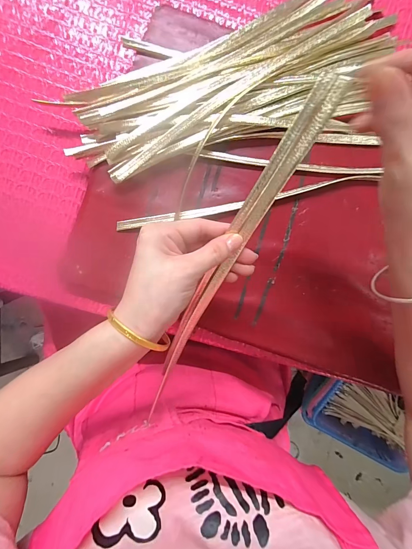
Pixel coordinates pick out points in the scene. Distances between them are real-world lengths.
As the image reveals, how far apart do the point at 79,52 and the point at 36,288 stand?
0.27 metres

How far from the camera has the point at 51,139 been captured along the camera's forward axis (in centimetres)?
30.5

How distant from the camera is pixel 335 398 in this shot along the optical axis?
3.199 ft

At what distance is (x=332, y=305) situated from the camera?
0.33 meters

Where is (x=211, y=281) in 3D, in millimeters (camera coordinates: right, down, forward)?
(3, 5, 240)

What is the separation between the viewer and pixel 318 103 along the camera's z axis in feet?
0.57

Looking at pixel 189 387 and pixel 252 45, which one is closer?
pixel 252 45

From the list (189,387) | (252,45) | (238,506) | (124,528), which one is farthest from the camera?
(189,387)

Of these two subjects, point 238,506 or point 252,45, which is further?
point 252,45

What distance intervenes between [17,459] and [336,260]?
1.126 ft

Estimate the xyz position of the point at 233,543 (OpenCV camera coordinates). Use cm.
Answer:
(1.7, 17.4, 19.6)

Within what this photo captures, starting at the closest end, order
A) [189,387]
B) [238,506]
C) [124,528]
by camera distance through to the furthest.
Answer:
[124,528] → [238,506] → [189,387]

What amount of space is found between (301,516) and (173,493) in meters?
0.09

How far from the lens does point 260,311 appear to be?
12.43 inches

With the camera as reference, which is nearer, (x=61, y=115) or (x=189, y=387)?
(x=61, y=115)

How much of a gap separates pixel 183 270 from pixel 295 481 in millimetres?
177

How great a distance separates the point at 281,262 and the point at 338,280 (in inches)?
2.54

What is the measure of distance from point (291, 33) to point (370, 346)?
342 millimetres

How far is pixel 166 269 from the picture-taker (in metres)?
0.19

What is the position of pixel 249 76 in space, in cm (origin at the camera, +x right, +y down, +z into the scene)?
(4.1, -19.2, 27.1)

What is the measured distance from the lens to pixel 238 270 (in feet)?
0.78

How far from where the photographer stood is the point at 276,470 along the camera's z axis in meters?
0.22

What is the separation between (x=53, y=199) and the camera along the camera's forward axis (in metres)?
0.31
